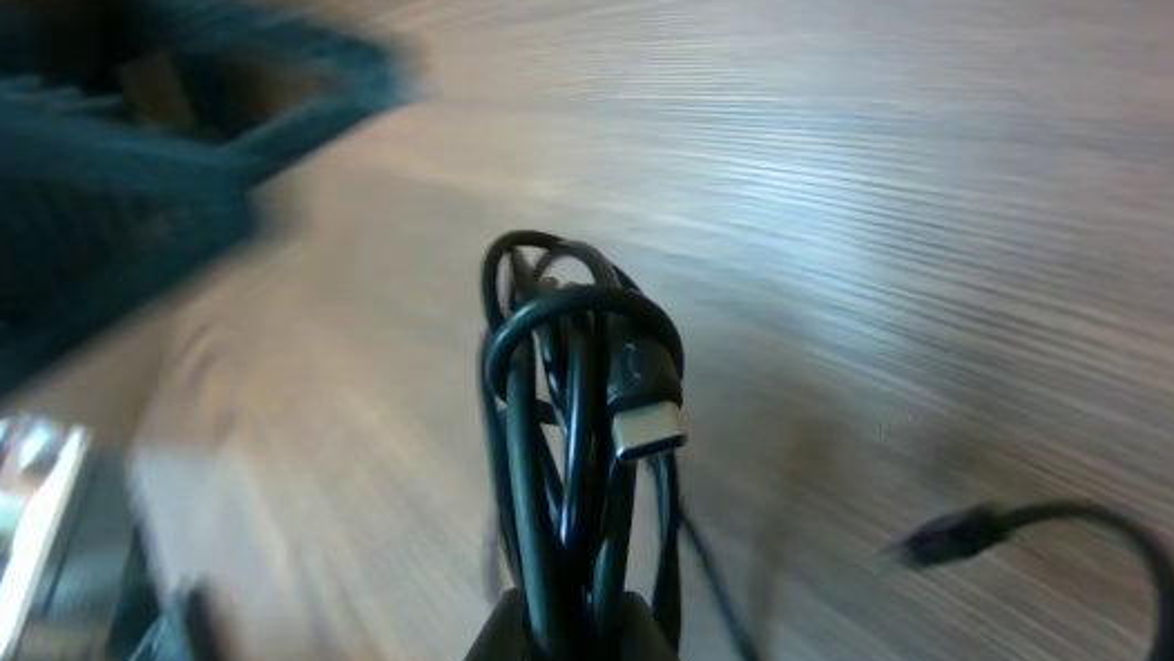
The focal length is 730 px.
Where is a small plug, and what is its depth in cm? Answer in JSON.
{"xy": [960, 532], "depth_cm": 17.8}
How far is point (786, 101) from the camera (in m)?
0.252
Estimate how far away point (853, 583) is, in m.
0.194
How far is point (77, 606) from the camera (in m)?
2.105
